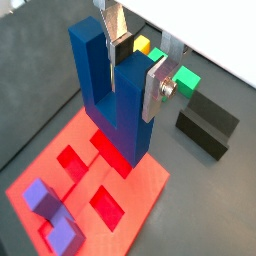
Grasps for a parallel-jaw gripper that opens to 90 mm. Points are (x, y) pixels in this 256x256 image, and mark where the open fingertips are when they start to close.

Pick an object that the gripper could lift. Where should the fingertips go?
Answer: [[22, 208], [64, 190]]

